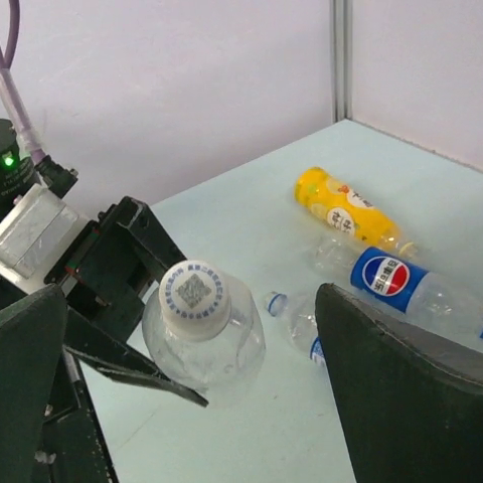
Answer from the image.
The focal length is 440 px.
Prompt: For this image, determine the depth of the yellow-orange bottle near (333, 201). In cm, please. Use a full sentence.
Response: The camera is separated from the yellow-orange bottle near (333, 201) by 64 cm.

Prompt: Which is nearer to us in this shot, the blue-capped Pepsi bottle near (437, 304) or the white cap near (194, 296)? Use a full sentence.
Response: Of the two, the blue-capped Pepsi bottle near (437, 304) and the white cap near (194, 296), the one nearest the camera is the white cap.

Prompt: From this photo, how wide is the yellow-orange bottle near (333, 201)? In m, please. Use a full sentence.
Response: The yellow-orange bottle near (333, 201) is roughly 0.05 m across.

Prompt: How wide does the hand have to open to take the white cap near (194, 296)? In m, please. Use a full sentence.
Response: The white cap near (194, 296) is approximately 0.03 m in width.

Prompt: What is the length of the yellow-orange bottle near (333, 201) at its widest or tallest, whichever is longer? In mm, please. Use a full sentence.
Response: Based on the photo, the length of the yellow-orange bottle near (333, 201) is estimated at 205 mm.

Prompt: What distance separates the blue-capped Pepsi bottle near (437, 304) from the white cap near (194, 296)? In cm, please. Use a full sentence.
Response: The 3D distance between the blue-capped Pepsi bottle near (437, 304) and the white cap near (194, 296) comes to 43 cm.

